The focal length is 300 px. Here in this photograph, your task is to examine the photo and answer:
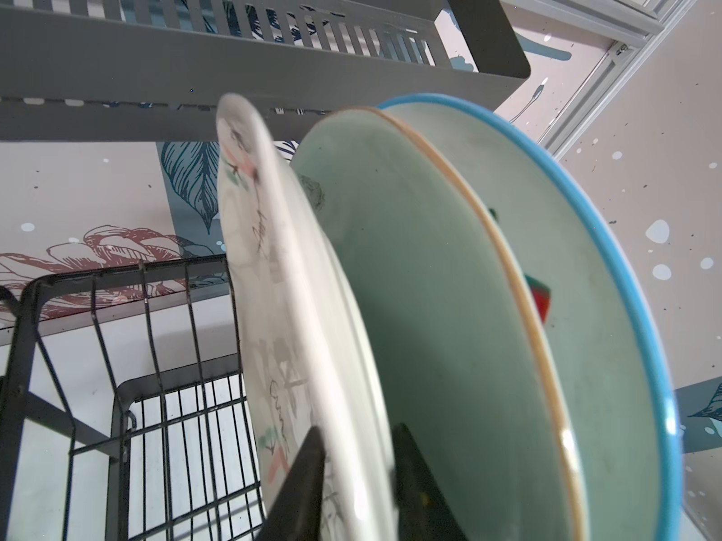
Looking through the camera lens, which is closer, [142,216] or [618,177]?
[142,216]

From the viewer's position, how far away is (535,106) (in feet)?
1.702

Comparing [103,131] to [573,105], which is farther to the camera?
[573,105]

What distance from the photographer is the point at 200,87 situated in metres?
0.134

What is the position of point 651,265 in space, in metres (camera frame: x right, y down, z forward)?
(0.476, -0.007, 0.508)

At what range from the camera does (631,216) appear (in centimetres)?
51.8

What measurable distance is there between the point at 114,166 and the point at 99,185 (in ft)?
0.090

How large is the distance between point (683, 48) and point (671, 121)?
9.1 cm

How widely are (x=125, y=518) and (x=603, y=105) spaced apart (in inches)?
32.45

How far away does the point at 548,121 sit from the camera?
1.847ft

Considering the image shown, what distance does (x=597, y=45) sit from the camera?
0.464 m

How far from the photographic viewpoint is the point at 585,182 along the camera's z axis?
1.869ft

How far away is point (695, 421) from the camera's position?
1.653 feet

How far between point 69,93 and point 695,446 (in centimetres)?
83.8

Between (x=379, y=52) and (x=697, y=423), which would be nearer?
(x=379, y=52)

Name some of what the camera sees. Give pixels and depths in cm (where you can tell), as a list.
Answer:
- cream floral plate [275, 281]
- mint plate [416, 304]
- watermelon-print plate [603, 304]: 6.7 cm

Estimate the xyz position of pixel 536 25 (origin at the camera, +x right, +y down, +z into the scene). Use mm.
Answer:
(230, -300, 396)

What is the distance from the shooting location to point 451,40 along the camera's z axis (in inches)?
14.37
